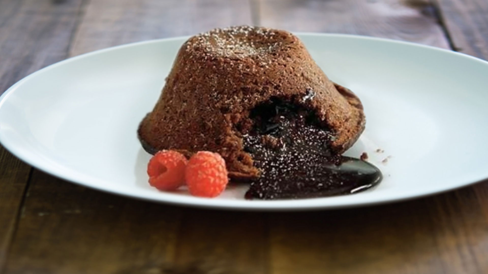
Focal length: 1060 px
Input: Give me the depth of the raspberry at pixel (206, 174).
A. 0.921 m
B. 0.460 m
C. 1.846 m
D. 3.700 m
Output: B
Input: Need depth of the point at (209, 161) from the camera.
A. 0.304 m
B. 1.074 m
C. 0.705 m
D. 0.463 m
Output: D
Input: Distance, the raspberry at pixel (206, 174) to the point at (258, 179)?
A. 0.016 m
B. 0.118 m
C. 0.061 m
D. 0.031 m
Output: D
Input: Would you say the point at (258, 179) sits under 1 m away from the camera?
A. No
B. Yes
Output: B
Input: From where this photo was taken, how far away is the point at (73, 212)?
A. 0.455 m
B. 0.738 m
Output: A
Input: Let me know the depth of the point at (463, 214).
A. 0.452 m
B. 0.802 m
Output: A
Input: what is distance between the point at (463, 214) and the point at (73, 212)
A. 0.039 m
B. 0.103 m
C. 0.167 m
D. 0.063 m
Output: C
